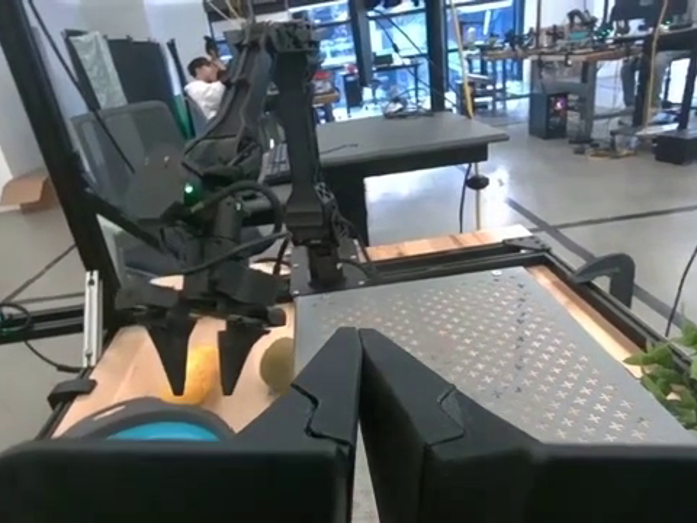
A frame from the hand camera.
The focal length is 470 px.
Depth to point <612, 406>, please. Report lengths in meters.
~0.297 m.
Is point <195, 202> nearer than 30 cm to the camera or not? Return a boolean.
False
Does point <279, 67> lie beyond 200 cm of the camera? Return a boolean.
False
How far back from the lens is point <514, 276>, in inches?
~18.0 in.
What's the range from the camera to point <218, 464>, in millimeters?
~33 mm.
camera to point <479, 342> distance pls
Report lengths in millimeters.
~372 mm.
